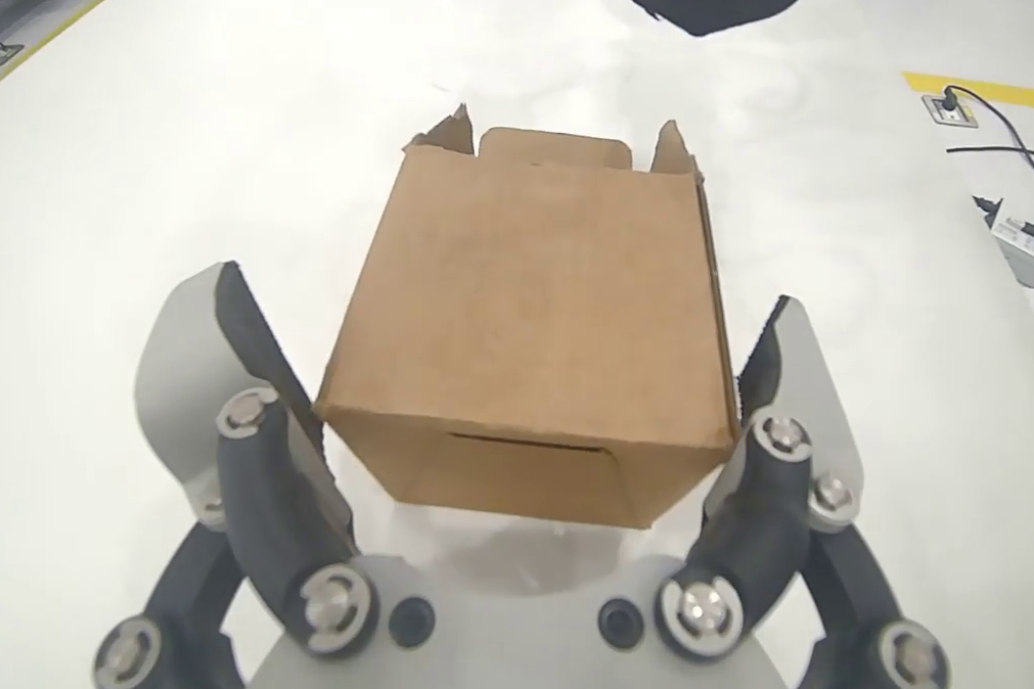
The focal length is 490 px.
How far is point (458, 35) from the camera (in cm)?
33.2
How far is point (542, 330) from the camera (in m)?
0.095
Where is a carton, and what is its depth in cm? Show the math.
Position in the image: (532, 302)
Endpoints: (349, 303), (725, 331)
Apparent span = sqrt((725 - 349)^2 + (331 - 303)^2) = 377 px
Real span: about 7.8 cm
Depth = focal length * real span / apparent span = 490 * 7.8 / 377 = 10.1 cm
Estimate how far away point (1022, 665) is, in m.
0.127
